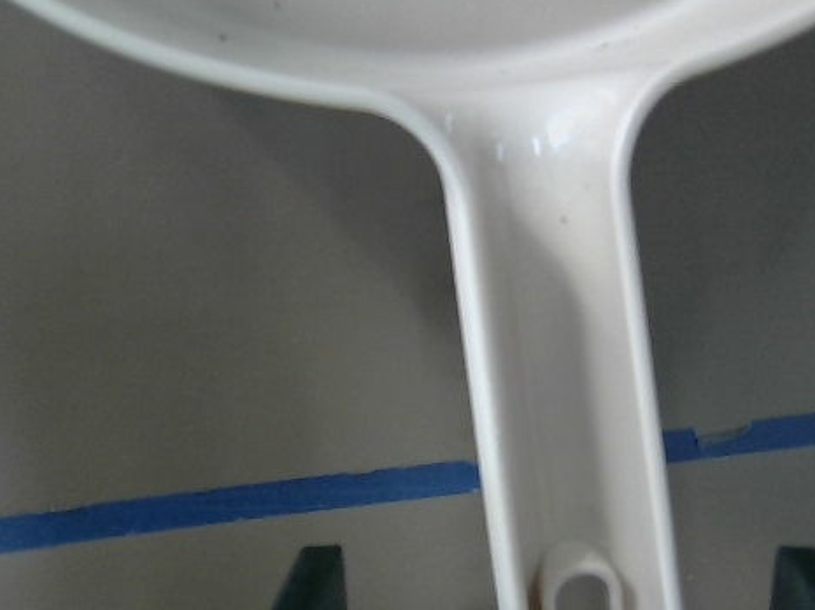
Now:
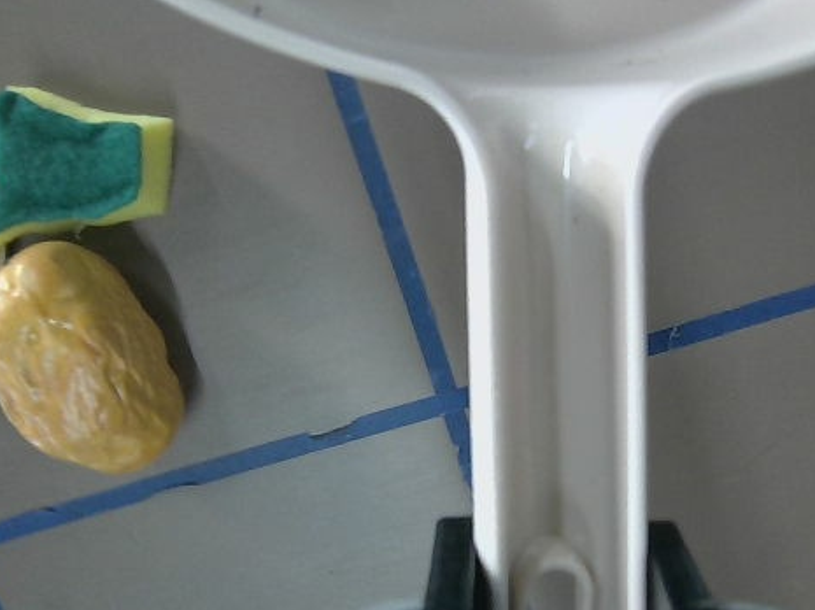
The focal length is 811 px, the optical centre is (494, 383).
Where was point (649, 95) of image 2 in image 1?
moved
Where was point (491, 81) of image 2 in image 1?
moved
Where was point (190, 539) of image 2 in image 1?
out of view
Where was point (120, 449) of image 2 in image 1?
out of view
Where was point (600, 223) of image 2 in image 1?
moved
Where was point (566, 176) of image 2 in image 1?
moved
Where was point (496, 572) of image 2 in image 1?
moved
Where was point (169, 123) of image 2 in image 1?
out of view
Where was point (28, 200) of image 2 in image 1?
out of view
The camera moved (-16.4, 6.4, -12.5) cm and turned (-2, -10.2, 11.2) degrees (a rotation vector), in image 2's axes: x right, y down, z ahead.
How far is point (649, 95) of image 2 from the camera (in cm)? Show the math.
Same point in image 1: it moved, so can't triangulate
Estimated depth ≈ 13.8 cm
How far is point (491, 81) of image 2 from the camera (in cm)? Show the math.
Same point in image 1: it moved, so can't triangulate
Estimated depth ≈ 14.2 cm
